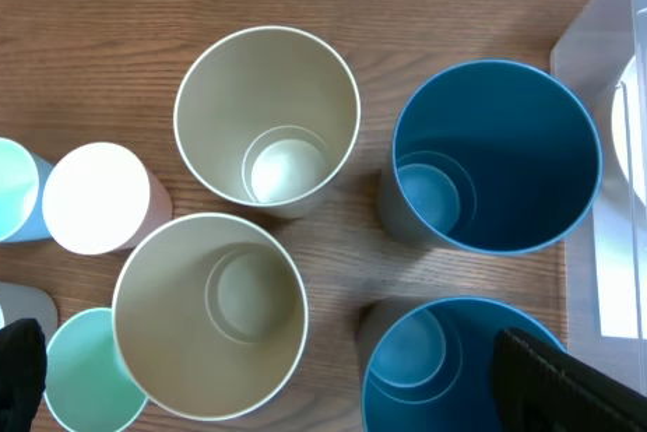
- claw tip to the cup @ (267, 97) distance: 23.0 cm
